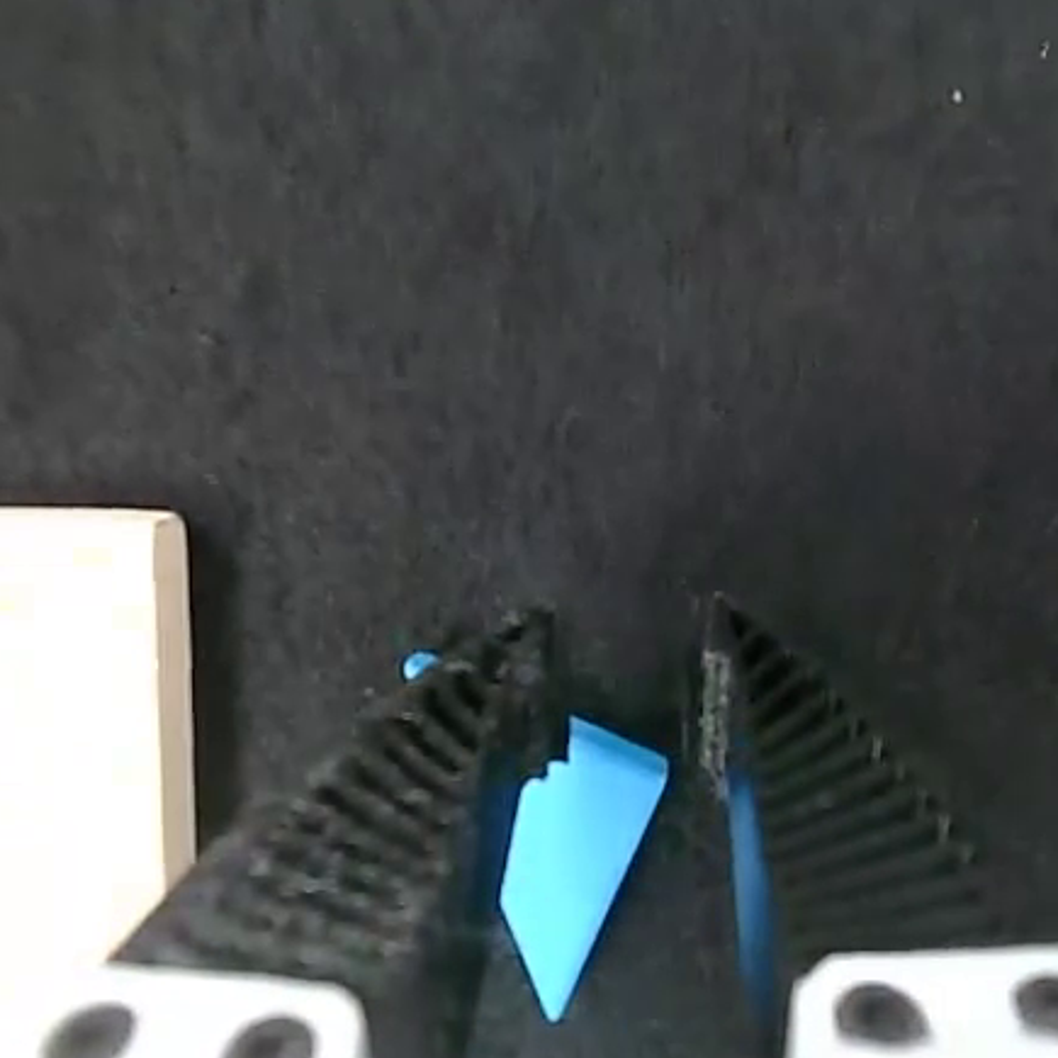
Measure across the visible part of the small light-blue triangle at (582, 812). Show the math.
Physical size ≈ 2.9 cm
Opposite edges: (518, 954), (618, 735)
Size in the image = √((618 − 518)² + (954 − 735)²) = 241 px
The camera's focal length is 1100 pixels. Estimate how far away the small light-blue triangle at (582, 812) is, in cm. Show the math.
Distance from the camera = focal length × physical size ÷ size in the image = 1100 × 2.9 ÷ 241 = 13.2 cm
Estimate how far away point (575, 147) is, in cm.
13.4
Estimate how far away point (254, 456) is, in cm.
13.9
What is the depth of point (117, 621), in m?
0.138
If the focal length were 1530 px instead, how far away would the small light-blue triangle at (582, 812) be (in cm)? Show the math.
Distance from the camera = focal length × physical size ÷ size in the image = 1530 × 2.9 ÷ 241 = 18.4 cm
